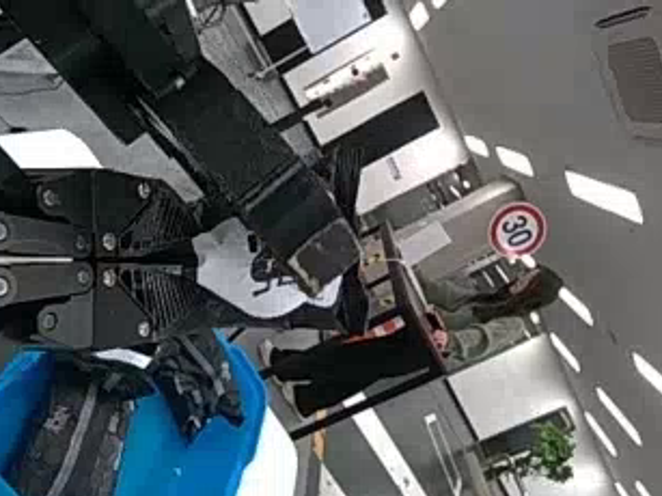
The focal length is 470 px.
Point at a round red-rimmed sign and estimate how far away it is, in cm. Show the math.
Location: (516, 231)
Opposite edges: (490, 229), (546, 229)
Size in pixels = 546 - 490 = 56 px
True size ~ 43.0 cm
Depth = focal length * true size / size in pixels = 470 * 43.0 / 56 = 360.9 cm
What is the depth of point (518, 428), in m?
8.217
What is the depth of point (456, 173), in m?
7.700
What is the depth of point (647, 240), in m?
3.772
